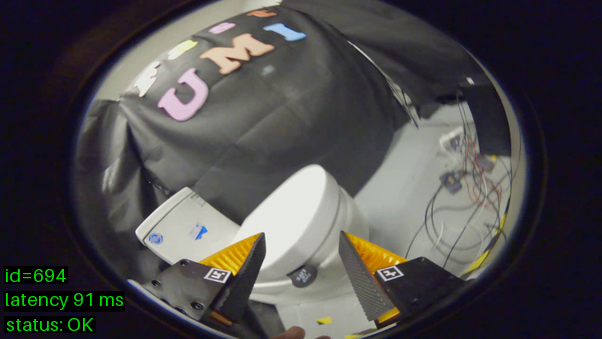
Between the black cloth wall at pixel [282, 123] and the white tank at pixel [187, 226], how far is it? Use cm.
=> About 62.4 cm
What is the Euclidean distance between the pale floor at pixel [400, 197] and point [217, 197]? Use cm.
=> About 93.4 cm
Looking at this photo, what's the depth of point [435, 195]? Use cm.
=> About 50.9 cm
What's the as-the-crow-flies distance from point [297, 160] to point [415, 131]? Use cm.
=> About 97.6 cm
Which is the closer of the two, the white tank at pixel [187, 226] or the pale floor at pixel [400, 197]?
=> The white tank
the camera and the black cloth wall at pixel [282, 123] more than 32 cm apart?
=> Yes
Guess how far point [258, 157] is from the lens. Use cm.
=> About 69.7 cm
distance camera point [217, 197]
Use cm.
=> About 69.9 cm
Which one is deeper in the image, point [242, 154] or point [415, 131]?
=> Point [415, 131]
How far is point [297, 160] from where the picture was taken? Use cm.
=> About 74.2 cm
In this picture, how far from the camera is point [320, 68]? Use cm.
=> About 62.8 cm
